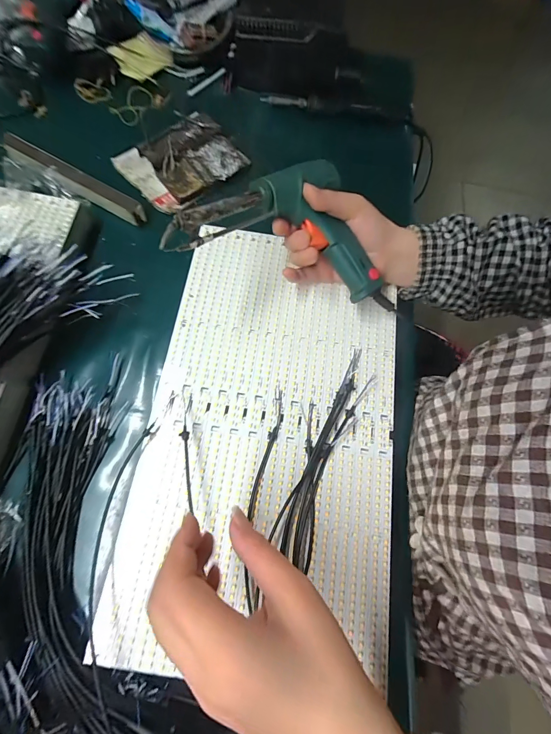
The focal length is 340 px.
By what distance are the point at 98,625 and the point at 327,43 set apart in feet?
2.297

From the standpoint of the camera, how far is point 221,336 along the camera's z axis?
0.357m

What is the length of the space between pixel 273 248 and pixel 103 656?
0.405 meters

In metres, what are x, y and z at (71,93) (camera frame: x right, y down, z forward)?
(-0.291, -0.390, 0.484)

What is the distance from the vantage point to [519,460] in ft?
0.646

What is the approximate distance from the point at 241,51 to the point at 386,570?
664mm

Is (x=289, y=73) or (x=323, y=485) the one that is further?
(x=289, y=73)

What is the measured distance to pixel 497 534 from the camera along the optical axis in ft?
0.643

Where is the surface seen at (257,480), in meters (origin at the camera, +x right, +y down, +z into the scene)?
(-0.016, 0.104, 0.311)

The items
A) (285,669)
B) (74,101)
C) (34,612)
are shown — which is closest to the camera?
(285,669)

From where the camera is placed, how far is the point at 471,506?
0.216 metres

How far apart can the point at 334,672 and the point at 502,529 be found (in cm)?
12.0

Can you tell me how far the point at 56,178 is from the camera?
0.416 m

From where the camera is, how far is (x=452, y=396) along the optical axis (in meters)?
0.283

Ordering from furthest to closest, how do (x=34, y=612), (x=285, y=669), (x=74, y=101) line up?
1. (x=74, y=101)
2. (x=34, y=612)
3. (x=285, y=669)

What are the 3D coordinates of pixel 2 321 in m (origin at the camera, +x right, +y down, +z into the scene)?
(-0.247, -0.041, 0.307)

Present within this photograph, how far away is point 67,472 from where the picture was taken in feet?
1.078

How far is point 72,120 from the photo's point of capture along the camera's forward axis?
47.7cm

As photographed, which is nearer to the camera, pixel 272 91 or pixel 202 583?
pixel 202 583

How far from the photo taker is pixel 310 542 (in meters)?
0.294

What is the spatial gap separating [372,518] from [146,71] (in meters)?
0.657

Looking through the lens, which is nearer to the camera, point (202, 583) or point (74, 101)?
point (202, 583)

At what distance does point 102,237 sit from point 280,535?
0.401 metres
